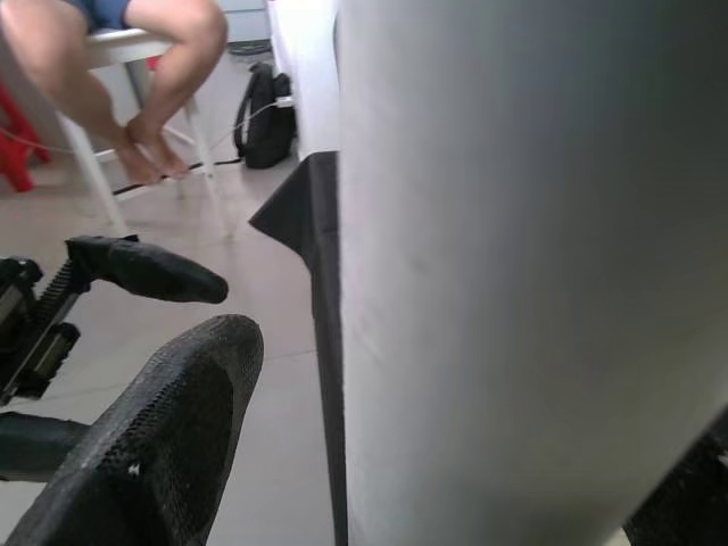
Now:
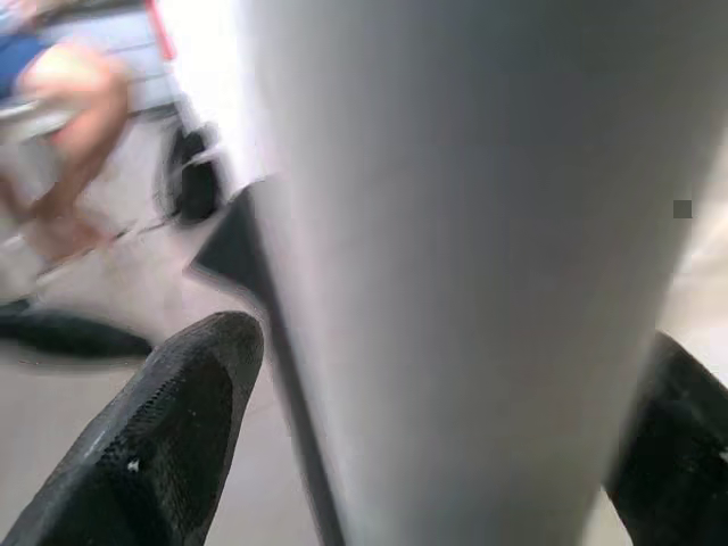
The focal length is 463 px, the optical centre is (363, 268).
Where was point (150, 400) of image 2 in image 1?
on the gripper
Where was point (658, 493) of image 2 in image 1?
on the gripper
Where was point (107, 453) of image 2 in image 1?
on the gripper
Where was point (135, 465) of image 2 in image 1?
on the gripper
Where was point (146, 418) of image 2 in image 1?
on the gripper
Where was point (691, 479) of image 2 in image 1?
on the gripper
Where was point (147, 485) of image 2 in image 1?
on the gripper
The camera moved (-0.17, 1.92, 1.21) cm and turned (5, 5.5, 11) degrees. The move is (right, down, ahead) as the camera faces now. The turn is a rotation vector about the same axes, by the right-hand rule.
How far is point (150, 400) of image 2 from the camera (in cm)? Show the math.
In image 1: it moves with the camera, so can't triangulate
Depth by eye: about 6.4 cm
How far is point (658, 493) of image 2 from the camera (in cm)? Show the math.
In image 1: it moves with the camera, so can't triangulate
Depth by eye: about 6.7 cm
